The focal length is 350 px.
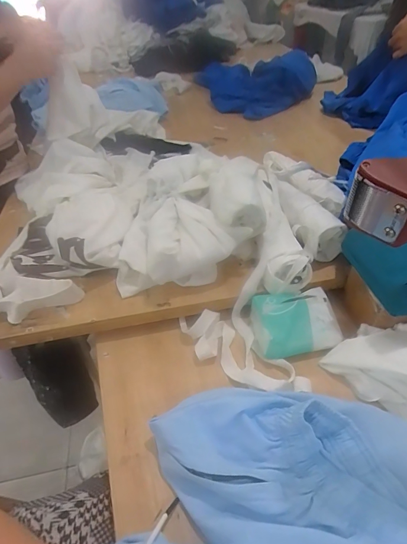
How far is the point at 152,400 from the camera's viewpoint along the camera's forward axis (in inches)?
19.34

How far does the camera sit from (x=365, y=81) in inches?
37.83

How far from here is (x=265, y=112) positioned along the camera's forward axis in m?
1.163

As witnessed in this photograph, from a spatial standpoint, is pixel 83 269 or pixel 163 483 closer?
pixel 163 483

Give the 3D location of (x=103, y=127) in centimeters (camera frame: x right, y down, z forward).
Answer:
(-26.1, -37.6, 91.7)

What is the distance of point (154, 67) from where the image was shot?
2128 mm

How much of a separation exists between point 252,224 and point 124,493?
0.415 meters

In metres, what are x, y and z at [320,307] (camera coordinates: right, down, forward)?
(0.174, 0.052, 0.522)

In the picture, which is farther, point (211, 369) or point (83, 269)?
point (83, 269)

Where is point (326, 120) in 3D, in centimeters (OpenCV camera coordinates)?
(38.2, -47.0, 109.1)

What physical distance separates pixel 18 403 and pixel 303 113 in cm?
140.6

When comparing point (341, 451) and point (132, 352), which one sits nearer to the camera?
point (341, 451)

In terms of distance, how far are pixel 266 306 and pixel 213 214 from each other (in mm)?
172

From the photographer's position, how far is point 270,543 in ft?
1.141

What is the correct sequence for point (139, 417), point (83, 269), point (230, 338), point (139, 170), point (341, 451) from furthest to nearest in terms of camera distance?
point (139, 170) → point (83, 269) → point (230, 338) → point (139, 417) → point (341, 451)

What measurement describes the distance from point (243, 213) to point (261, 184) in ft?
0.461

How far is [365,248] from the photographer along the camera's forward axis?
0.491 meters

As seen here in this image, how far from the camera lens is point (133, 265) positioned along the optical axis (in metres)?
0.551

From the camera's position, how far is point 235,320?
57.3 cm

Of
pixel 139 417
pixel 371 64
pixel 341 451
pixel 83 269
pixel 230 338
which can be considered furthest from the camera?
pixel 371 64

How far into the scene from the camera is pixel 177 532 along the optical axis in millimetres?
376

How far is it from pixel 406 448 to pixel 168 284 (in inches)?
14.93

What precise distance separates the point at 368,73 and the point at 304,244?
0.654 metres
